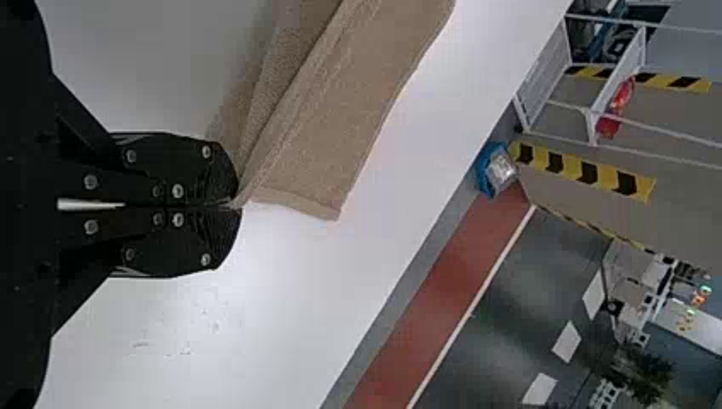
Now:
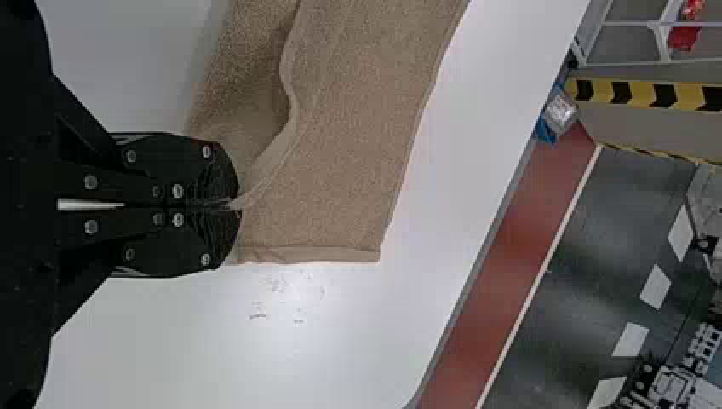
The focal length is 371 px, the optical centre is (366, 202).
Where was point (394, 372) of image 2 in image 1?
out of view
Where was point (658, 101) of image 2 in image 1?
[583, 177]
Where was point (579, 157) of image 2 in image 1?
[514, 214]
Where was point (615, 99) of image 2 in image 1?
[550, 168]
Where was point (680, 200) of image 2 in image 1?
[597, 264]
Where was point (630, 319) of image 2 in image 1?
[542, 369]
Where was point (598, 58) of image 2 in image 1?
[540, 129]
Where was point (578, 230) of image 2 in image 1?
[505, 280]
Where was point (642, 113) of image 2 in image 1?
[570, 185]
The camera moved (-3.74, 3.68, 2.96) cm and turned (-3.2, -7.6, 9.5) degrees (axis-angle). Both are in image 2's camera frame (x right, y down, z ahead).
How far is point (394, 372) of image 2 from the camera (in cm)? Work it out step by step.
In image 1: out of view, so can't triangulate
Depth ~ 50.9 cm
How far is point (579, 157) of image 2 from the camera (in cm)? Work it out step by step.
In image 1: (514, 214)
Lens distortion: small
Corrected for the turn = (514, 214) rotated by (3.2, 7.6, -9.5) degrees = (573, 163)
Shift in x = 573 - 579 = -6 px, too small to triangulate
Depth ~ 265.8 cm
